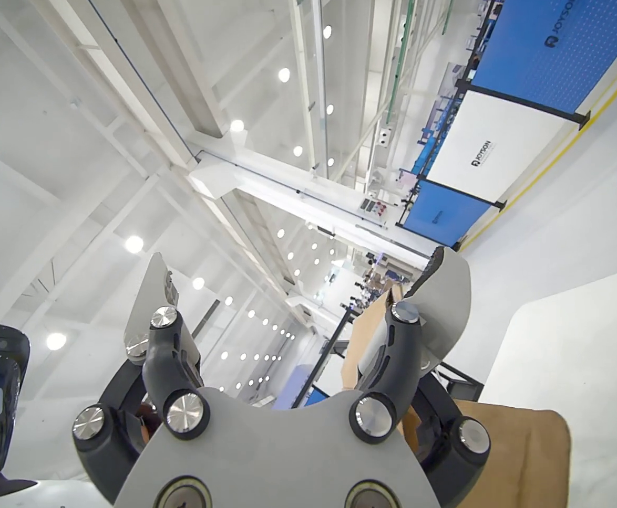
Can you tell how far point (43, 43) is from the camera?
A. 5.8 ft
B. 11.0 ft
Answer: A.
Could you estimate how far point (538, 254) is from the camera?
A. 11.8 ft
B. 6.7 ft
Answer: B.
distance camera point (122, 170)
A. 8.9 ft
B. 16.1 ft
Answer: A.
depth from camera for point (113, 358)
A. 11.3 ft
B. 22.8 ft
C. 16.0 ft
Answer: A.
Could you estimate how far point (141, 241) is from the camera?
A. 10.3 ft
B. 36.7 ft
C. 19.4 ft
Answer: A.
What distance separates point (91, 165) from the camera?
A. 8.0 ft
B. 15.0 ft
C. 2.3 ft
D. 4.3 ft
Answer: A.
In this picture, how far from the camera is point (275, 383)?
A. 20.7 ft
B. 38.6 ft
Answer: A.
